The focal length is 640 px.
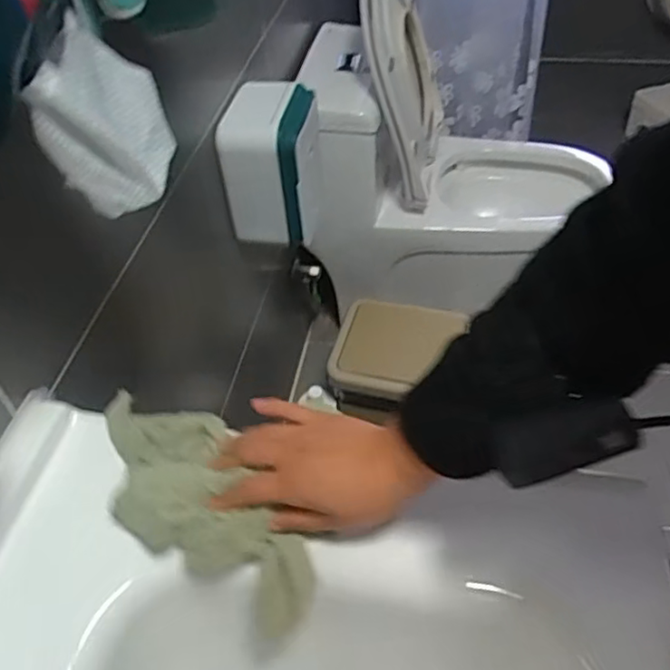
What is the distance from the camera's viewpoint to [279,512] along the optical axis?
45.8 centimetres

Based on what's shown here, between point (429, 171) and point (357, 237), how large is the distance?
0.876 feet

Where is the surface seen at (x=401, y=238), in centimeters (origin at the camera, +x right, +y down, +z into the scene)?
(14.6, -21.3, 139.2)

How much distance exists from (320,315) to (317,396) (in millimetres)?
506

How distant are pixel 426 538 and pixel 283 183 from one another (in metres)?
0.622

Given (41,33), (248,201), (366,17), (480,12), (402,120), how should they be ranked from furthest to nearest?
(480,12) → (402,120) → (366,17) → (248,201) → (41,33)

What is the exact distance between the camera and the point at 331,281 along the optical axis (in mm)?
1448

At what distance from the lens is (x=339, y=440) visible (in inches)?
17.80

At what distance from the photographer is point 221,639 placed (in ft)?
1.546

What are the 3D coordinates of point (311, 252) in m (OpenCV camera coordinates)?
(-0.050, -0.180, 1.370)

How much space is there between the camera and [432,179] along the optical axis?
150.3cm

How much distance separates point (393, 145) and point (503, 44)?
1.534 ft

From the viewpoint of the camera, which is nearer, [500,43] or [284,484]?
[284,484]

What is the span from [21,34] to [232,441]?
0.317 m

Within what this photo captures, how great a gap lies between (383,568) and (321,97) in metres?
0.998

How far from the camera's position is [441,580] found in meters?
0.463

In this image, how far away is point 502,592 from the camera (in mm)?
455

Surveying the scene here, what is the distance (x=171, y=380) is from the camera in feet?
4.561

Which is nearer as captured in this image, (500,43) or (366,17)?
(366,17)

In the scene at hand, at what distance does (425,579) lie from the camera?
464 millimetres

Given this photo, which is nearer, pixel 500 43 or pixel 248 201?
pixel 248 201

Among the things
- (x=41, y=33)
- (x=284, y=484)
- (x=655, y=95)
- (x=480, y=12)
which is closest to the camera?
(x=41, y=33)

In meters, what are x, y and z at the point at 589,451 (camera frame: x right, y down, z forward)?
(0.129, 0.058, 0.324)
